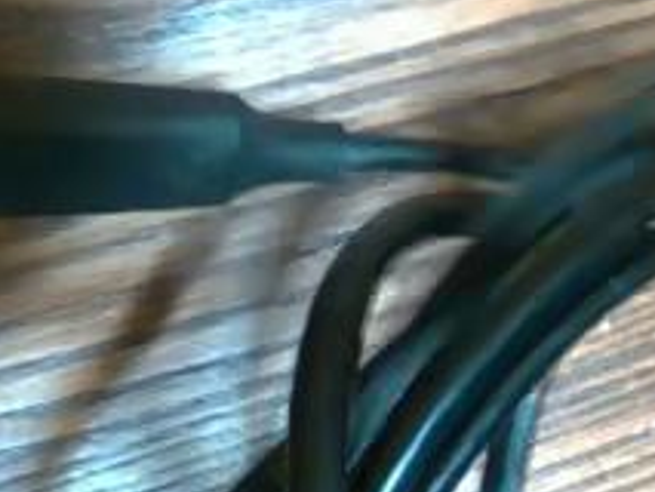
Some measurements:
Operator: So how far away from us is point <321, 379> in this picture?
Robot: Its depth is about 9.0 cm.
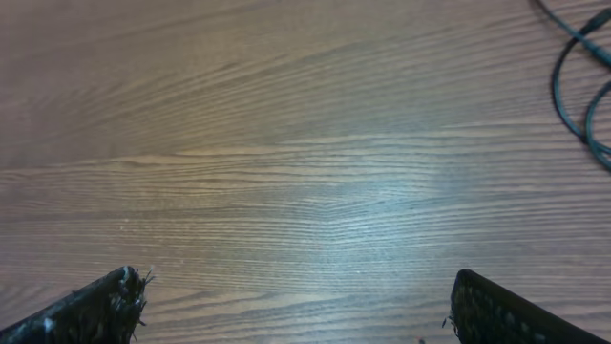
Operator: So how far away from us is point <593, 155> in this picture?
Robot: Its depth is about 27.4 cm.
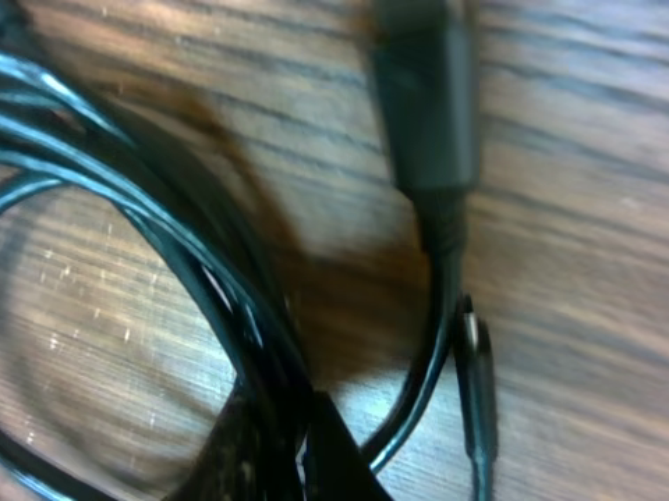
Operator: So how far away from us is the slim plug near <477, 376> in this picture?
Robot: Its depth is about 9.4 cm.
